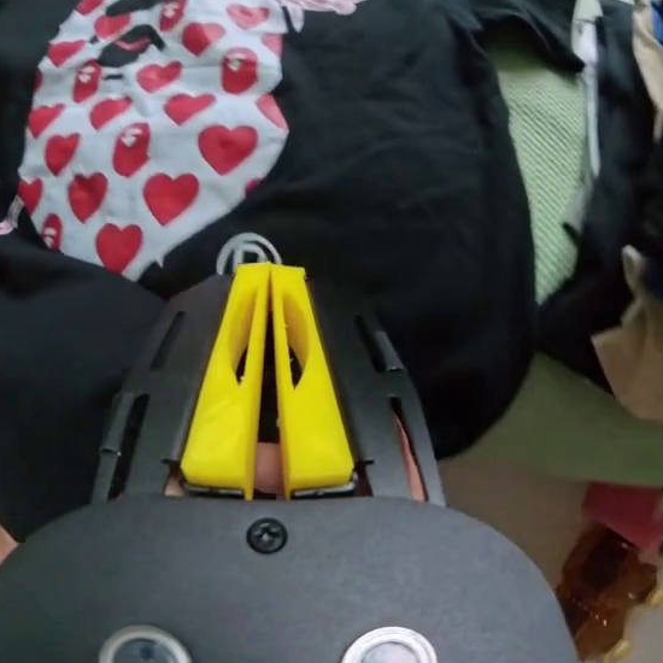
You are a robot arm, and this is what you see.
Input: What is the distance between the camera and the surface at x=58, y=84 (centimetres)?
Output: About 16.5cm from the camera.
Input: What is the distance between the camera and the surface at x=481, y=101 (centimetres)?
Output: About 19.4cm from the camera.
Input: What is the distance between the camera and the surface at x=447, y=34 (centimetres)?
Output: About 19.6cm from the camera.
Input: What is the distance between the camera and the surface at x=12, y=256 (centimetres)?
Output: About 15.8cm from the camera.
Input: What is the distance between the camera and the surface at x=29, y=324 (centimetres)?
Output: About 13.7cm from the camera.
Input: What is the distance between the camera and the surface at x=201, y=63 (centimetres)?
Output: About 18.2cm from the camera.
